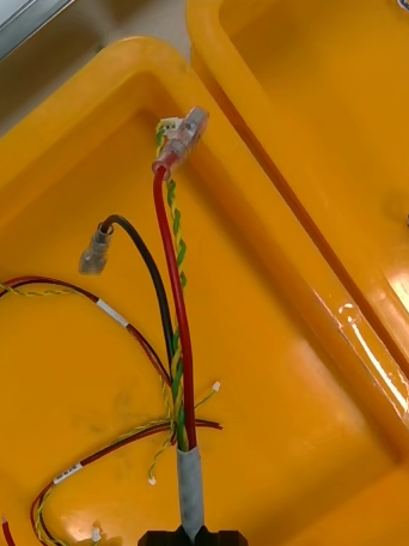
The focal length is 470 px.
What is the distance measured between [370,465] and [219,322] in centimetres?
15.8

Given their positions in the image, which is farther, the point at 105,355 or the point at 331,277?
the point at 105,355

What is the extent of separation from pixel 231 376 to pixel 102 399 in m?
0.09

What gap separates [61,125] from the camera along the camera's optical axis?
0.22 m

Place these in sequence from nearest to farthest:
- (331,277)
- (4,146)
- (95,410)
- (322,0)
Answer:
(4,146) < (331,277) < (322,0) < (95,410)

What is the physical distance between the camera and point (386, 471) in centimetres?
33.7

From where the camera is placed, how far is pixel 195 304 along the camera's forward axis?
304 millimetres

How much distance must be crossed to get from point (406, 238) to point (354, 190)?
0.156 ft

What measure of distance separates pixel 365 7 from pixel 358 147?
77mm

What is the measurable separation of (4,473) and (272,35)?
0.33 metres

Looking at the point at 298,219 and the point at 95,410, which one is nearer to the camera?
the point at 298,219

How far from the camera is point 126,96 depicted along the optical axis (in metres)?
0.24

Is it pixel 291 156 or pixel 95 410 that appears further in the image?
pixel 95 410

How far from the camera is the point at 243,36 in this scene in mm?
283

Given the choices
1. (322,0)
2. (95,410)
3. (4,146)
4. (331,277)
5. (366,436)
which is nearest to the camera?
(4,146)

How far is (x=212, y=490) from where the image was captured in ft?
1.07

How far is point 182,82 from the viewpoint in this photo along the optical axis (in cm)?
22.0

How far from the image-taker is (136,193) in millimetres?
291

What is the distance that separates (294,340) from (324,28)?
0.619ft

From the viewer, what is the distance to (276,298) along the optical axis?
1.014ft

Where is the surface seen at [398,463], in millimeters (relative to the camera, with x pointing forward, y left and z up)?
(335, -142, -140)

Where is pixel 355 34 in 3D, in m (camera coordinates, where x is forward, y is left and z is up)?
(0.288, -0.088, 0.138)

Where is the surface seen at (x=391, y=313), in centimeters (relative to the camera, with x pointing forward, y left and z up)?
(24.9, -9.9, -2.1)
